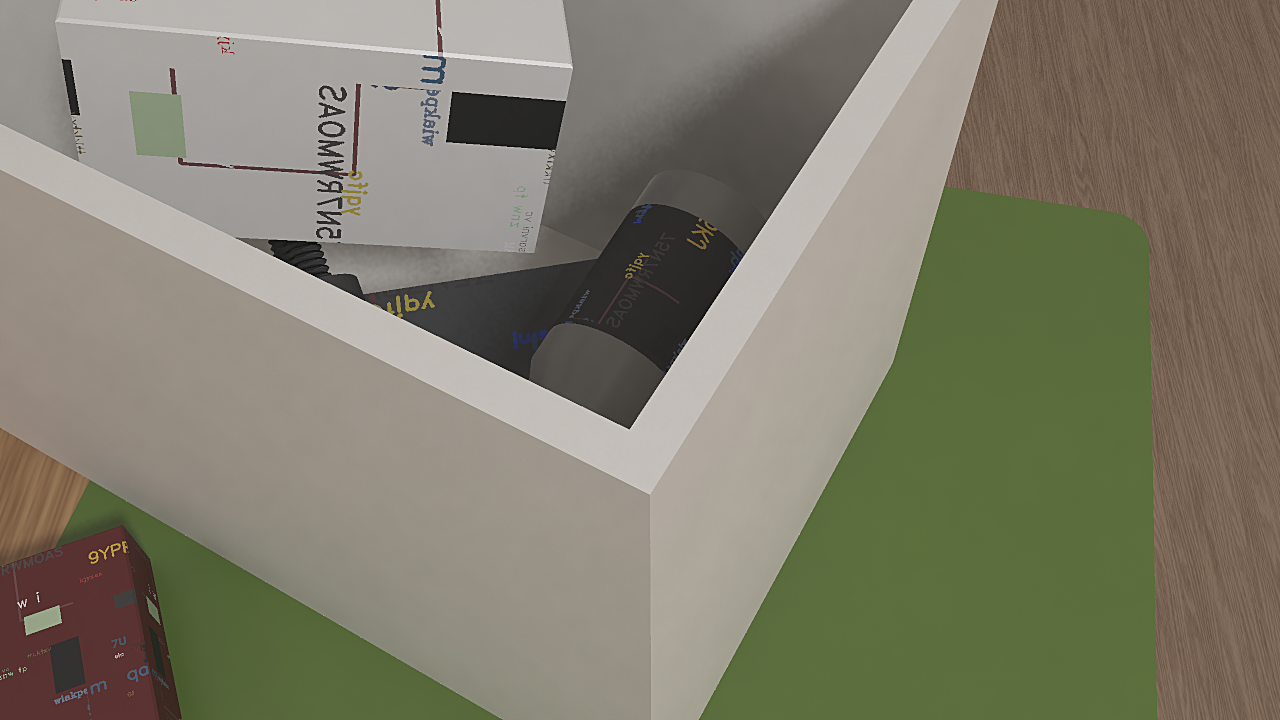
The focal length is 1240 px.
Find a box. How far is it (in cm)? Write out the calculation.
Location: (326, 113)
Opposite edges: (73, 126), (560, 126)
Size in the image = 560 - 73 = 487 px
Real size ≈ 13.1 cm
Distance from the camera = focal length · real size / size in the image = 1240 · 13.1 / 487 = 33.4 cm
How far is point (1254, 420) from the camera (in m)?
1.537
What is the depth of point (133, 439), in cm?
39.0
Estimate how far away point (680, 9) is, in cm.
39.9
